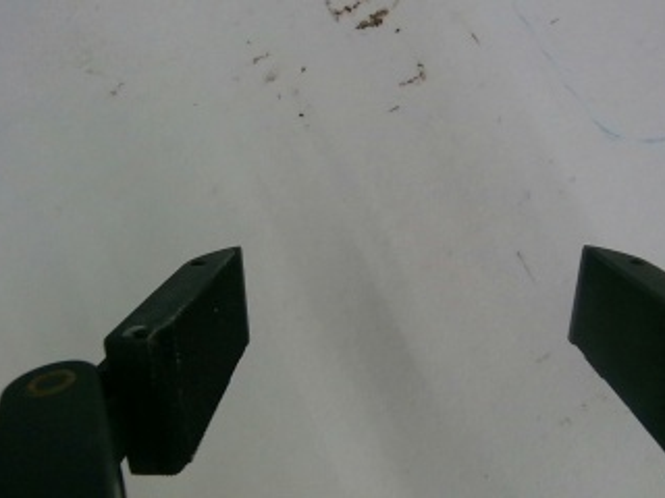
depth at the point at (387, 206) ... 196 mm
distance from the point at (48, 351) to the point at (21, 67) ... 126 mm
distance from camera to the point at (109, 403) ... 70 mm
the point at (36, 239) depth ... 201 mm
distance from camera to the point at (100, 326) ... 196 mm
